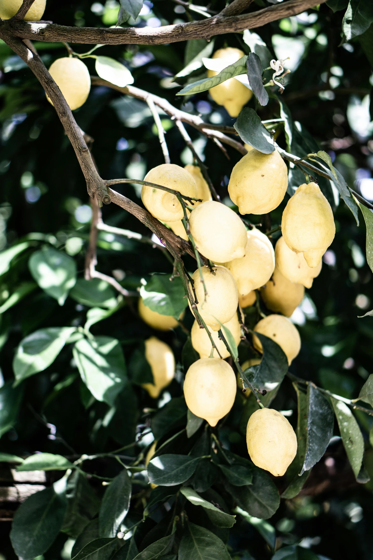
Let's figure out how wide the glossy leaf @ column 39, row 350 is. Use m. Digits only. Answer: 0.050
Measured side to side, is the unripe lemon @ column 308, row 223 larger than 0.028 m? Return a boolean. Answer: true
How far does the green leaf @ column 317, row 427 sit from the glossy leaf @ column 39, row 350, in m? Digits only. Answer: 0.396
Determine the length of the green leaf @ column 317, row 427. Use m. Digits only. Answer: 0.090
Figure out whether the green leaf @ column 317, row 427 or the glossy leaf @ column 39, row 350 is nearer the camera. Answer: green leaf
